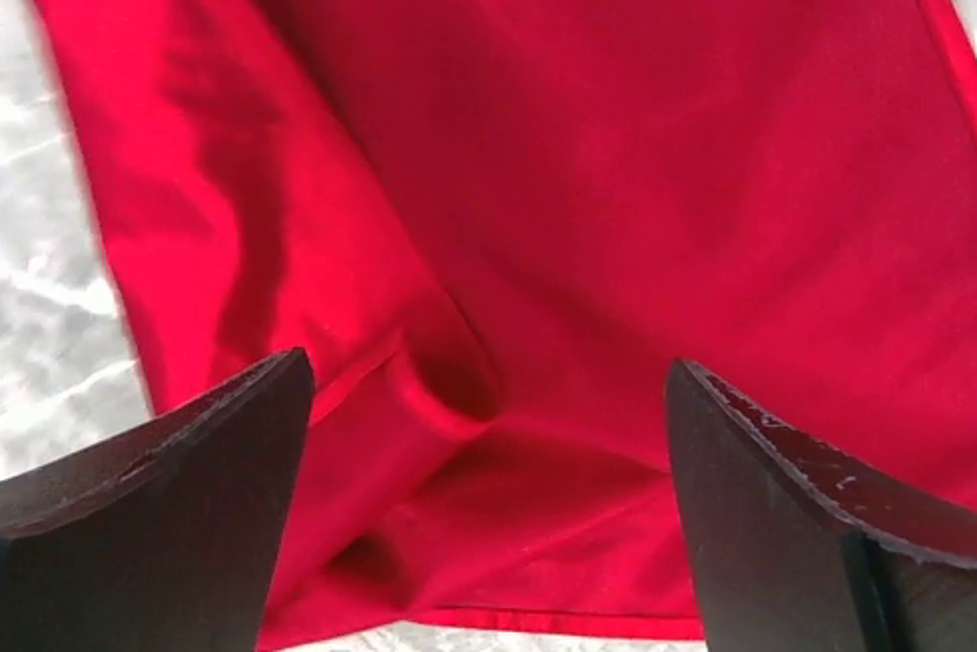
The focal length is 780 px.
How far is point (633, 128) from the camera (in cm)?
23.3
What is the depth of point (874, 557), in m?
0.06
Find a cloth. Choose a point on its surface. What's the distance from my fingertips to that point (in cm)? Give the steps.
Where the fingertips would meet: pixel (486, 379), depth ≈ 14.9 cm
Cloth: pixel (509, 106), depth ≈ 24.0 cm
Ahead = object depth - fingertip depth = 24.0 - 14.9 = 9.1 cm
Right of the fingertips ≈ 0.3 cm
Down from the fingertips ≈ -7.3 cm
Straight-line distance = sqrt(ahead^2 + right^2 + down^2) = sqrt(9.1^2 + 0.3^2 + (-7.3)^2) = 11.7 cm
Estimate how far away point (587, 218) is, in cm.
24.2
